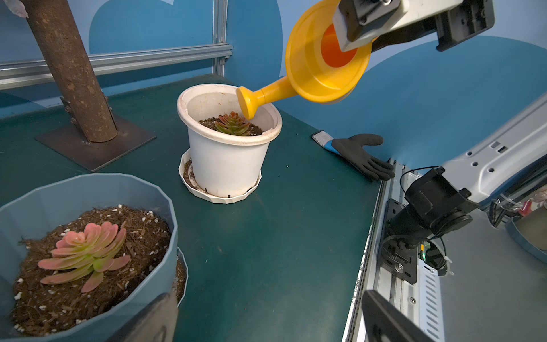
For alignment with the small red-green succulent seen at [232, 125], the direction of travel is left.
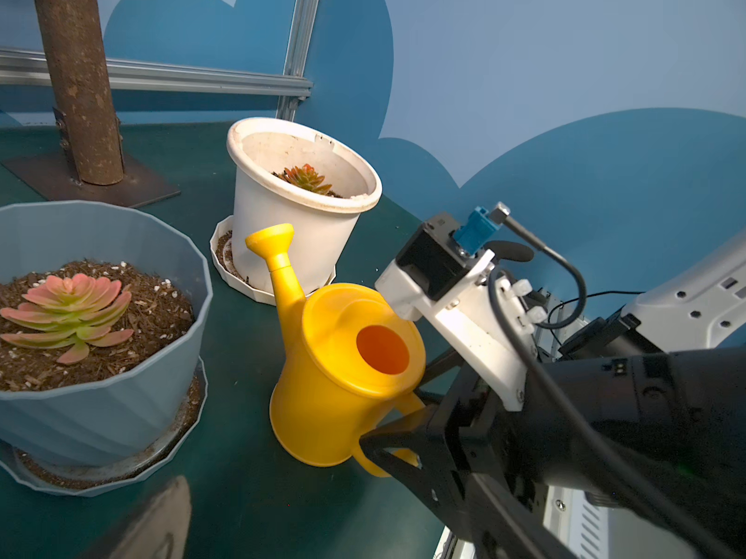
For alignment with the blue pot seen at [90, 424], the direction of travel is left.
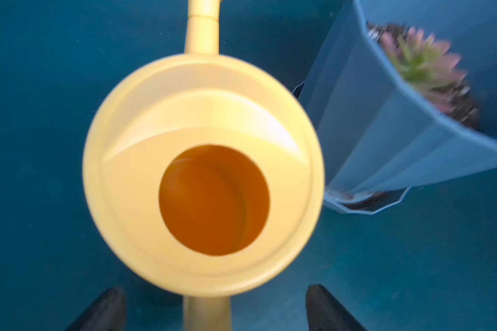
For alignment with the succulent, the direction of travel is right.
